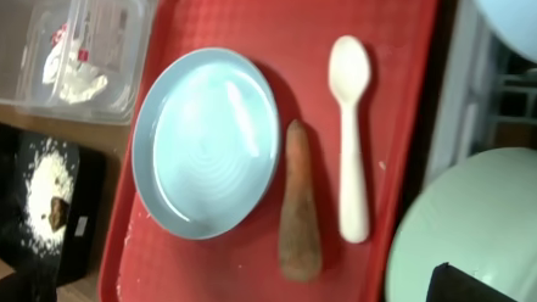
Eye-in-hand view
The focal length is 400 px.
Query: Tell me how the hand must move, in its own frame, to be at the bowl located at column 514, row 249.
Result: right: 9.6 centimetres, down: 2.1 centimetres, forward: 3.7 centimetres
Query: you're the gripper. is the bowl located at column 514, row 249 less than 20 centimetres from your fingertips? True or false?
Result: true
